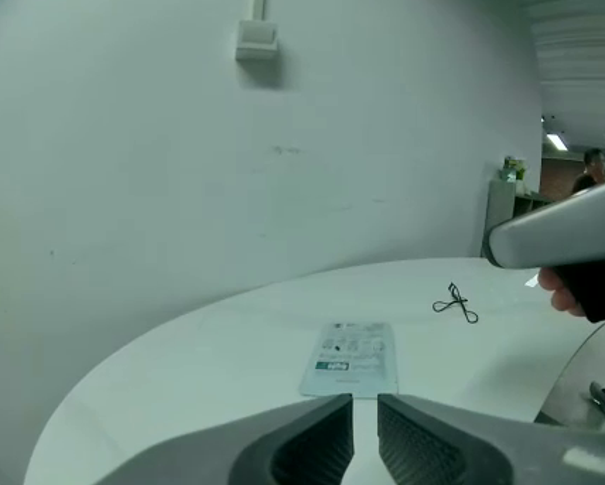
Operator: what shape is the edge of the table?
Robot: curved, rounded
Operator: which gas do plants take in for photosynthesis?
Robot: carbon dioxide
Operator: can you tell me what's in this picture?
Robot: a gripper's dark jaws point at a flat printed packet on a white table by a pale wall, with a thin black looped object nearby and part of a hand and a grey device at the right.
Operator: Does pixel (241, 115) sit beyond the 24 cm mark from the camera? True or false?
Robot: true
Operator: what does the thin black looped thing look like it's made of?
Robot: wire or thin metal
